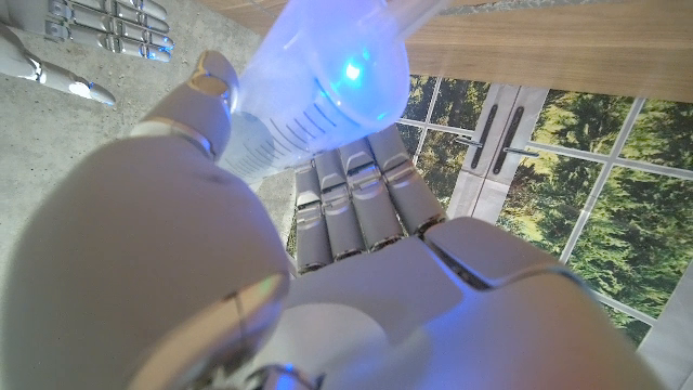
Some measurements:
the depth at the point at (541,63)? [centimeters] It's roughly 36.4 centimeters from the lens.
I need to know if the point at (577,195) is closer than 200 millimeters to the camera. No
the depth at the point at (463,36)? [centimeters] Looks like 36.1 centimeters.
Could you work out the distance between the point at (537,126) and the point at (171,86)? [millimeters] Estimated: 843 millimeters.
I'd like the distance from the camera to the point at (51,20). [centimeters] 25.9 centimeters, roughly.
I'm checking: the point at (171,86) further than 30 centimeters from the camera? Yes
